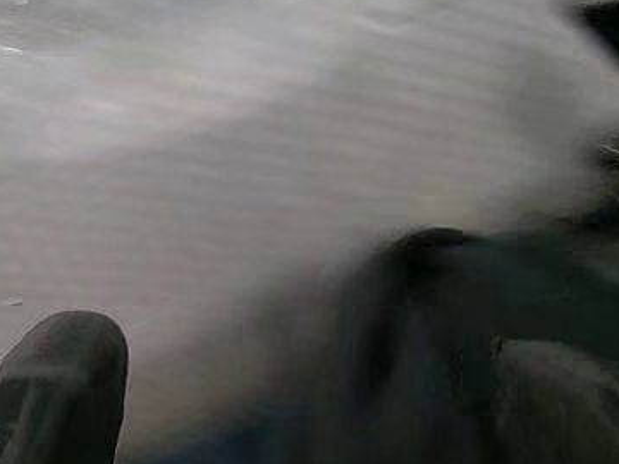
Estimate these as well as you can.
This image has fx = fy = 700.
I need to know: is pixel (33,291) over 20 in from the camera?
No.
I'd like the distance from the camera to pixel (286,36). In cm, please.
Roughly 26.5 cm.
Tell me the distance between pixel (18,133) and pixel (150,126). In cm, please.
Looks like 4.7 cm.
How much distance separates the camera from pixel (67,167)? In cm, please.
Approximately 25.3 cm.
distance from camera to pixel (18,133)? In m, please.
The depth is 0.244 m.
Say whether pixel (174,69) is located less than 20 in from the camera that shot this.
Yes.
